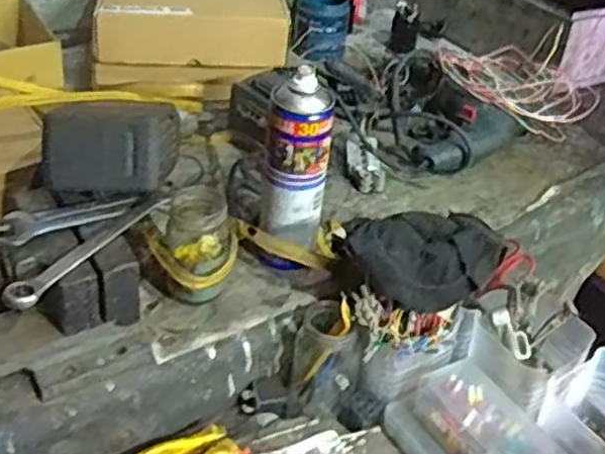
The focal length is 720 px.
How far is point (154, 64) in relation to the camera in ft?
3.261

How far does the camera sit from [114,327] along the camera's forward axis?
676 millimetres

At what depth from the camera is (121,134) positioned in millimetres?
649

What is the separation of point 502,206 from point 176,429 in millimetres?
486

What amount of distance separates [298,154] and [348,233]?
0.297 ft

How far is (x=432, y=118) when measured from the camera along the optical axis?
1.022 m

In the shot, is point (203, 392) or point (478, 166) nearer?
point (203, 392)

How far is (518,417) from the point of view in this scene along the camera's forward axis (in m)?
0.706

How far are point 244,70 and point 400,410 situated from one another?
0.529 m

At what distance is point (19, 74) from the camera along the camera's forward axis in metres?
0.932

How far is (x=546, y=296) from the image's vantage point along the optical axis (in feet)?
2.542

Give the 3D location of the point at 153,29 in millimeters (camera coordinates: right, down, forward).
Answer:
(-208, -276, 970)

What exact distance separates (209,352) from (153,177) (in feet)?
0.566

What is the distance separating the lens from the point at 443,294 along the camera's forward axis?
69.6cm

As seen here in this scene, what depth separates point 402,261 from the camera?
696 millimetres

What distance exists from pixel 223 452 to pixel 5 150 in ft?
1.306

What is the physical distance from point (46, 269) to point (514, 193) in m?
0.609

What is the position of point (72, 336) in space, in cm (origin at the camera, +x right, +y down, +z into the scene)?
(-20.2, 9.1, 65.6)

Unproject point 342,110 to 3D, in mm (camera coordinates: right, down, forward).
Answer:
(59, -170, 1018)
